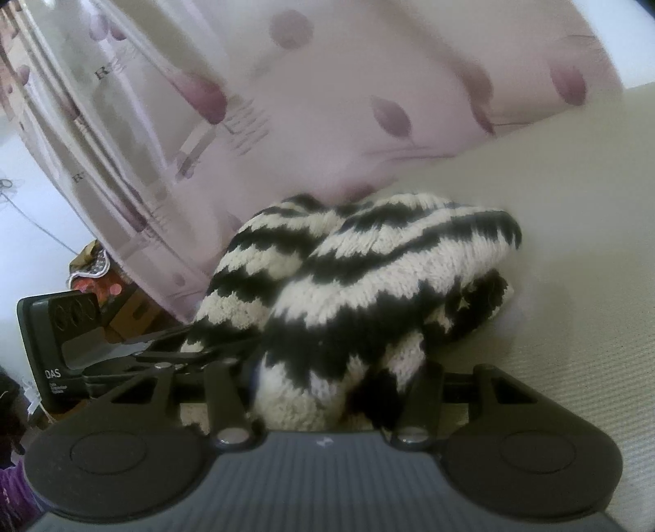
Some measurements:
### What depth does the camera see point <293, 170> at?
Around 0.560 m.

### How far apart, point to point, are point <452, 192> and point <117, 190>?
Around 0.934 m.

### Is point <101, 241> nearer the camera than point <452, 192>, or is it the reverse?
Point <452, 192>.

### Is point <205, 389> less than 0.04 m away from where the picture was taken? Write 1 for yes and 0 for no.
0

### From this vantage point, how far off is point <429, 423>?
Around 0.057 m.

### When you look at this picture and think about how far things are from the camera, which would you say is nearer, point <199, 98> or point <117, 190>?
Point <199, 98>.

